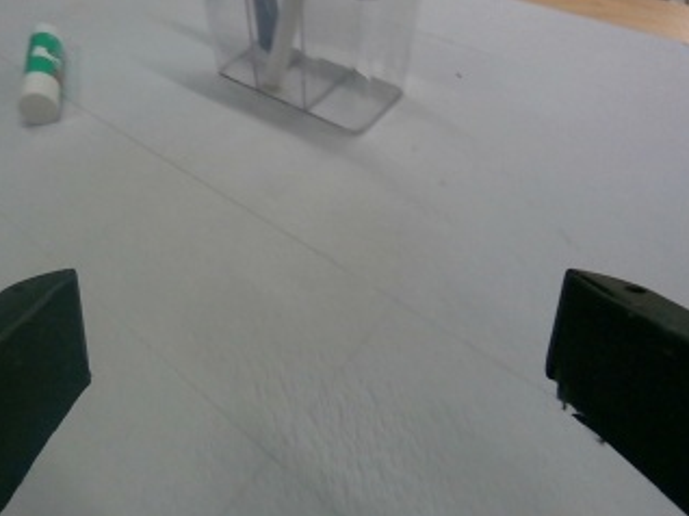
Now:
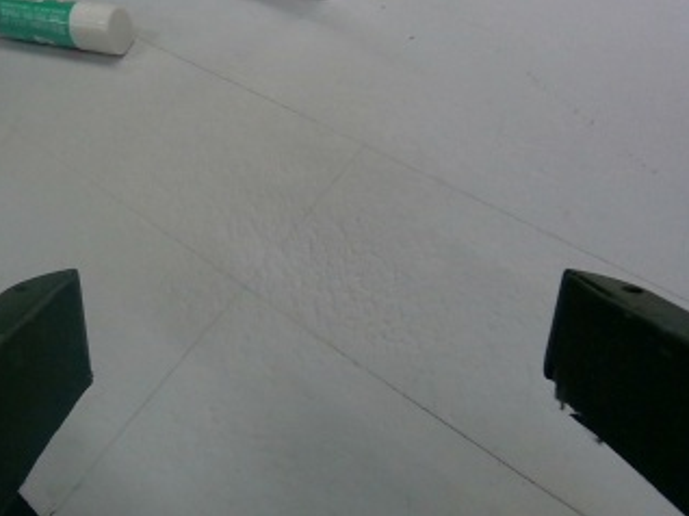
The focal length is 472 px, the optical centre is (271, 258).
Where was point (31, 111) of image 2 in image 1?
[67, 237]
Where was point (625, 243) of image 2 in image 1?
hidden
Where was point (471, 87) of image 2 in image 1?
[502, 243]
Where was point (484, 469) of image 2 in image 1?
out of view
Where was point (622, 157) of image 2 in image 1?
hidden
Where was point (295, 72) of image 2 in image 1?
[327, 214]
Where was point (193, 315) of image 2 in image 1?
[217, 485]
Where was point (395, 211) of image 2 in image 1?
[427, 379]
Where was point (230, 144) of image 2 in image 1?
[261, 289]
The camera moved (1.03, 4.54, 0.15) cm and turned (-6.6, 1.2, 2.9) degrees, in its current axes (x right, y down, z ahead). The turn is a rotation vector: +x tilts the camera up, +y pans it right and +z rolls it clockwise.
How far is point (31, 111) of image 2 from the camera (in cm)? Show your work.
Match in image 1: (67, 237)
Lens distortion: small
Corrected for the turn = (67, 237) rotated by (6.6, -1.2, -2.9) degrees = (51, 192)
Shift in y = 192 - 111 = 81 px
Pixels from centre = 192 - 258 = -66 px
Depth = (focal length * move down - pixels from centre * move ahead) / shift = (472 * 4.54 - (-66) * 0.15) / 81 = (2142.88 - (-9.9)) / 81 = 2152.78 / 81 = 26.6 cm
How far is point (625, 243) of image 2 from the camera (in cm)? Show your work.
Match in image 1: hidden, so can't triangulate
Depth: about 18.9 cm
